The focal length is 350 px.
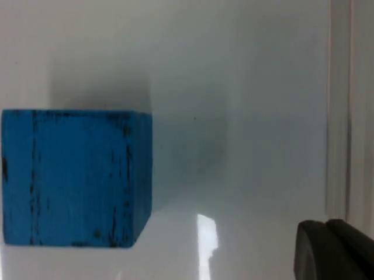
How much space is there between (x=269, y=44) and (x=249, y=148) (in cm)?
5.4

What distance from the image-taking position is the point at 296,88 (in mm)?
181

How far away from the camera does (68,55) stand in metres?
0.190

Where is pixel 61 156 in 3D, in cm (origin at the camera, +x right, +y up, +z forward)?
(-4.9, -0.2, 13.9)

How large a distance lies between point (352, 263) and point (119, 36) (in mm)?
153

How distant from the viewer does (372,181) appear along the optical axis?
18.4cm

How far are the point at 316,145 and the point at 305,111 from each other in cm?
1.8

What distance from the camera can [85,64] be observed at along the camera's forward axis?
0.190 metres

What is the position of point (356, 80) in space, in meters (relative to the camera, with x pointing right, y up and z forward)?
(0.087, 0.036, 0.183)

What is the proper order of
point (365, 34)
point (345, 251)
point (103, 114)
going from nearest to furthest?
point (345, 251), point (103, 114), point (365, 34)

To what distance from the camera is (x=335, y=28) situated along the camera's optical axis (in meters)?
0.180

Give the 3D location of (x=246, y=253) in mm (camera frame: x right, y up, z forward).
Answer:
(31, -54, 187)

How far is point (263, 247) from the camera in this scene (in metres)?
0.186

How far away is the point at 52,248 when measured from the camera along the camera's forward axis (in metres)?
0.197

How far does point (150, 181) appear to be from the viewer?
0.185m

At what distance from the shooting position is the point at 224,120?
0.185 metres

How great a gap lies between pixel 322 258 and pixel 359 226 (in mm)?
106

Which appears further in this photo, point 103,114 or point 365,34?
point 365,34

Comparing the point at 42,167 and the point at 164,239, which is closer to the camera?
the point at 42,167

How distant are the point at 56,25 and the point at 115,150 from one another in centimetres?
9.4

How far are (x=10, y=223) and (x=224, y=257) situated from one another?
0.104 m

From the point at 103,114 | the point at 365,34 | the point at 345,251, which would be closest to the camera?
the point at 345,251
